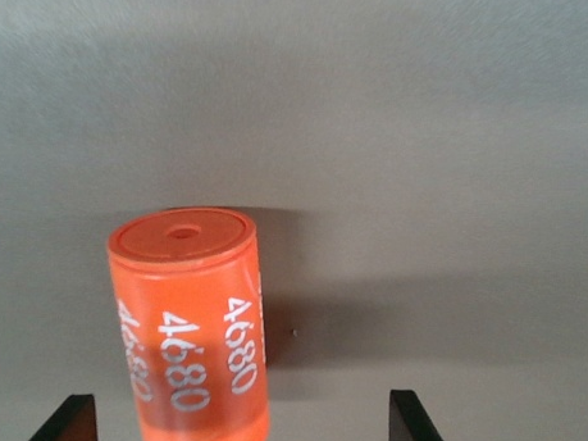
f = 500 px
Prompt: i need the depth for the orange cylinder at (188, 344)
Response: approximately 14.5 centimeters

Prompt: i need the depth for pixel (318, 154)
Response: approximately 16.5 centimeters

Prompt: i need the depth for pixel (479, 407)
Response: approximately 19.8 centimeters

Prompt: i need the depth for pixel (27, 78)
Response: approximately 16.0 centimeters

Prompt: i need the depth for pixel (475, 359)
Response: approximately 19.0 centimeters

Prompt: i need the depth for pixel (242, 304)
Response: approximately 15.1 centimeters

